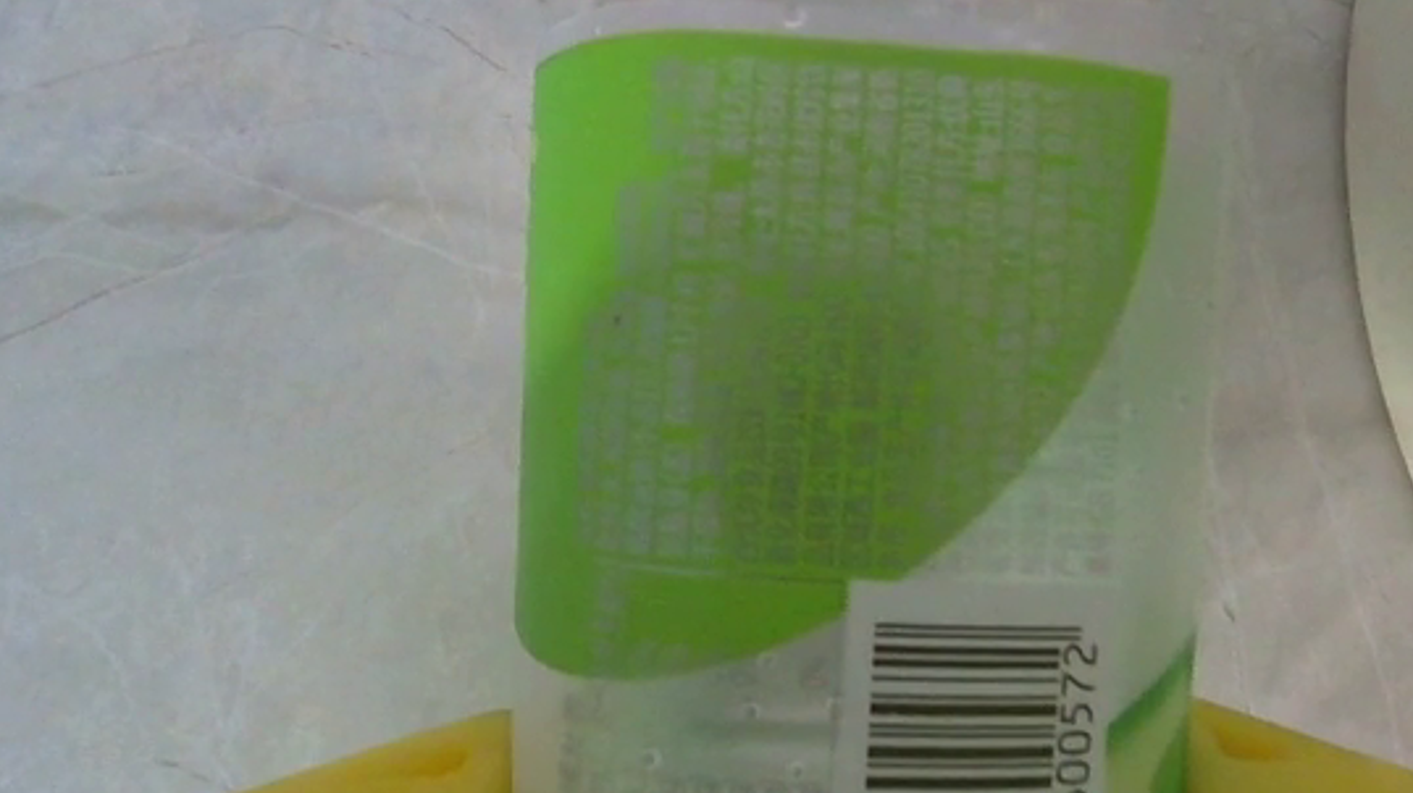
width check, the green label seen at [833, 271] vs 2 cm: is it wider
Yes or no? yes
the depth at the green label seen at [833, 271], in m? 0.067 m
